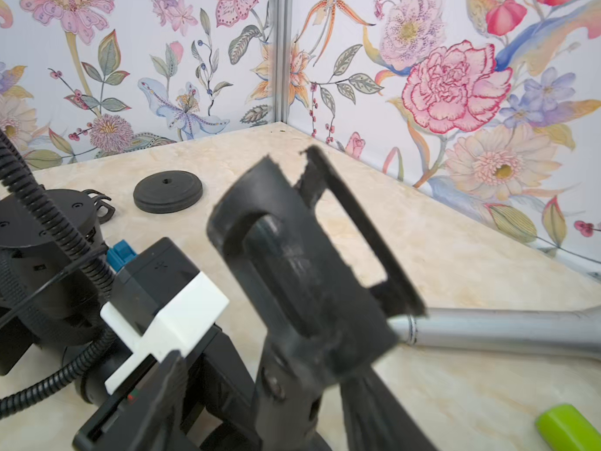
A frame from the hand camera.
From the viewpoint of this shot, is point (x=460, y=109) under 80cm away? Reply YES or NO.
YES.
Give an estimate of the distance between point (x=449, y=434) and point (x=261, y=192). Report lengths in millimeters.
267
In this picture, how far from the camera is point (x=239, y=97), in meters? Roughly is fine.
0.75
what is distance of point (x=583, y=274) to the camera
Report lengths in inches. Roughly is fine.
16
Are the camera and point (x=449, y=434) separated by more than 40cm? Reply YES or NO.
NO.
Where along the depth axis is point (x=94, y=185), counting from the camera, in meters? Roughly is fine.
0.48
